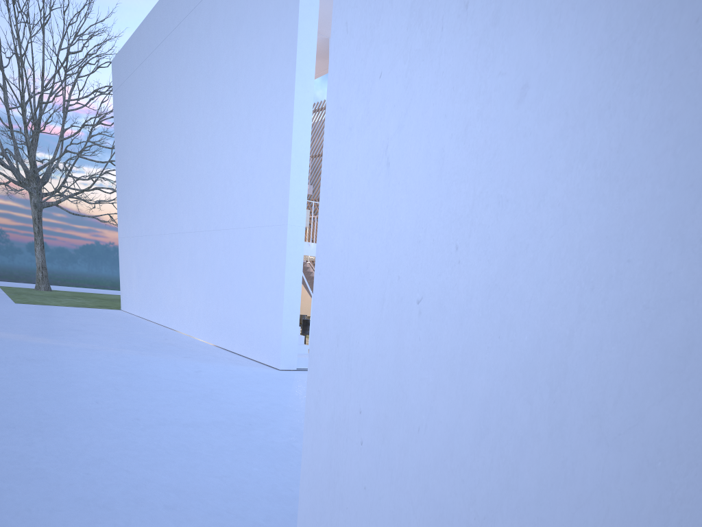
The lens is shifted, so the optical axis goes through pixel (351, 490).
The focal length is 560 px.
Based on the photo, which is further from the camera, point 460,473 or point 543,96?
point 460,473

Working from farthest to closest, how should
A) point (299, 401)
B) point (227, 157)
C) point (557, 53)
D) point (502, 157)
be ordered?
point (227, 157)
point (299, 401)
point (502, 157)
point (557, 53)

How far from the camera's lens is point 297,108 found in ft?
16.8

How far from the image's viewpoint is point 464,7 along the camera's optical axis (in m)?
0.82

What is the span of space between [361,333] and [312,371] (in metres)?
0.21

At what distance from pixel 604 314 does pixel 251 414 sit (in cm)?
333

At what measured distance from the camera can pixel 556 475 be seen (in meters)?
0.77

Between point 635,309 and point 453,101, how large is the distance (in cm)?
46

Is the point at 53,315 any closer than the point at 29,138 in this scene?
Yes

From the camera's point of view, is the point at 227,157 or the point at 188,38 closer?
the point at 227,157

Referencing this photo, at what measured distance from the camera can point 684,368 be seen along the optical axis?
615 millimetres

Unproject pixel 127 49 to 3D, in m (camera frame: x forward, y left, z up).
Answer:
(9.35, 3.70, 7.31)

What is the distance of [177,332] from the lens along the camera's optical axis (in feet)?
28.1

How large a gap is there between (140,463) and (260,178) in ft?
14.4

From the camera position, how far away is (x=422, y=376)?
979 millimetres

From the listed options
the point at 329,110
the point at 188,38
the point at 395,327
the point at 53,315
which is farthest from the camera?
the point at 53,315

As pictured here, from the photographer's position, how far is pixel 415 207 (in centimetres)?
95

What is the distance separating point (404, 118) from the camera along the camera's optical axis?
95 centimetres

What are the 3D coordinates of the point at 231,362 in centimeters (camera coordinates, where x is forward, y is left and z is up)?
(609, 129, 138)

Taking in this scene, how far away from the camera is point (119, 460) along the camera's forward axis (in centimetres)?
266

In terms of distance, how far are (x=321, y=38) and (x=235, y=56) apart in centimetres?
164

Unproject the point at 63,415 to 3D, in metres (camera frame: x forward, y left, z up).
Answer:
(3.34, 1.70, 0.44)

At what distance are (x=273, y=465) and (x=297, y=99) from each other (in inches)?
161
